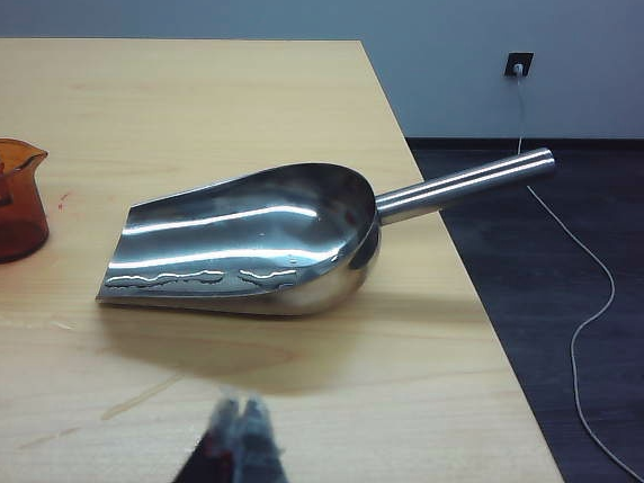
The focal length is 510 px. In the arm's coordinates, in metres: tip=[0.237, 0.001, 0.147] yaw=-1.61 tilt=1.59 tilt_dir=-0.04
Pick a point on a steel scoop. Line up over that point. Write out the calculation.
Steel scoop: pixel (249, 236)
Spot straight below the gripper: below the picture
Offset right in the picture ≈ -0.020 m
Offset up in the picture ≈ 0.208 m
Picture right, in the arm's axes = (cos(yaw), sin(yaw)) = (cos(-1.61), sin(-1.61)) = (-0.039, -0.999)
Picture up, in the arm's axes = (-sin(yaw), cos(yaw)) = (0.999, -0.039)
Move = offset right * picture right + offset up * picture up = -0.020 * (-0.039, -0.999) + 0.208 * (0.999, -0.039) = (0.209, 0.012) m
New position = tip + move = (0.237, 0.001) + (0.209, 0.012) = (0.446, 0.013) m
Distance to move = sqrt(0.209^2 + 0.012^2) = 0.209 m
Lined up to begin with (within 0.02 m)? 0.209 >= 0.02, so no
